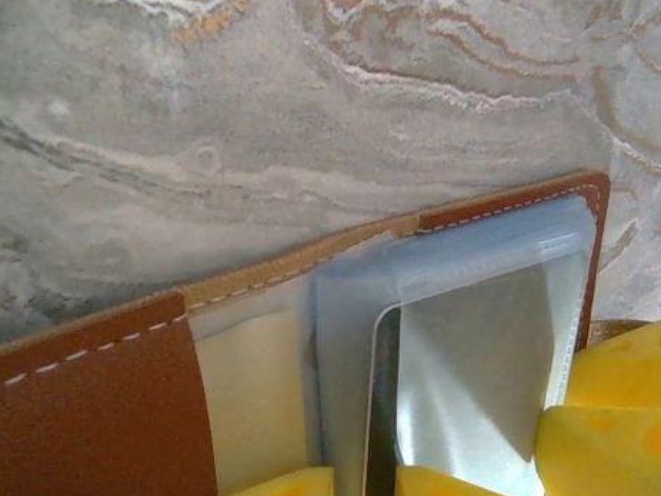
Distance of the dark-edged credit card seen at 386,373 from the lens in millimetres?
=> 84
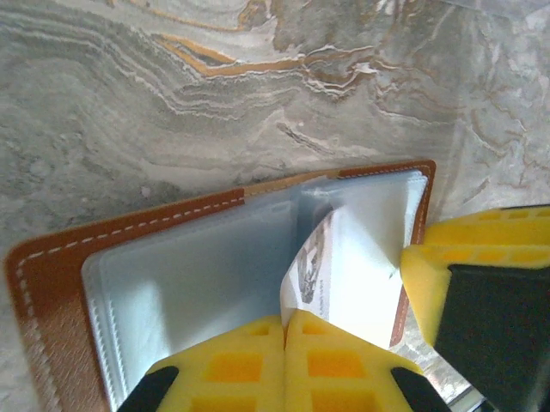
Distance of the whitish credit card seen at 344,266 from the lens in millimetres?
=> 128
